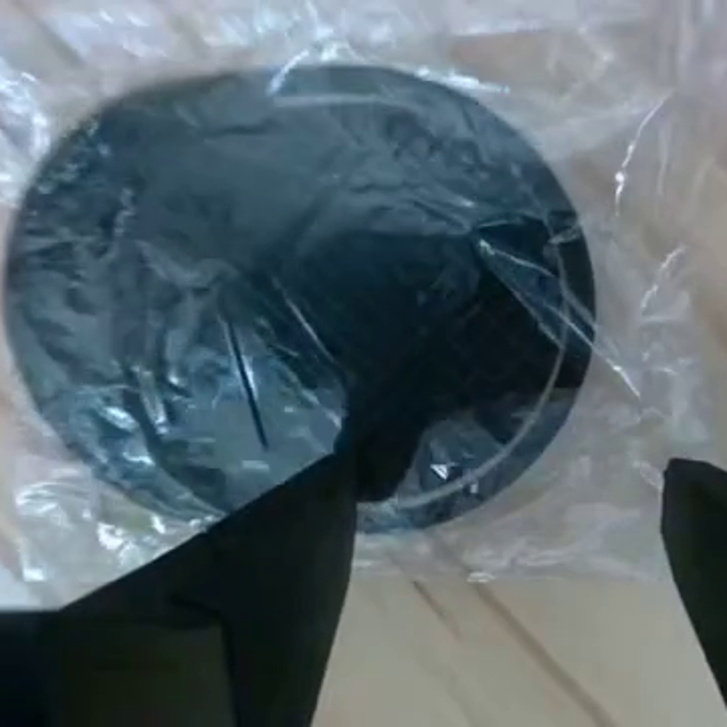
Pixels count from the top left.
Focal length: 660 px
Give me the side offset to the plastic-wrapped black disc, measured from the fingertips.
Left 3.5 centimetres.
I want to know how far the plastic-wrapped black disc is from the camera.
10.9 centimetres.
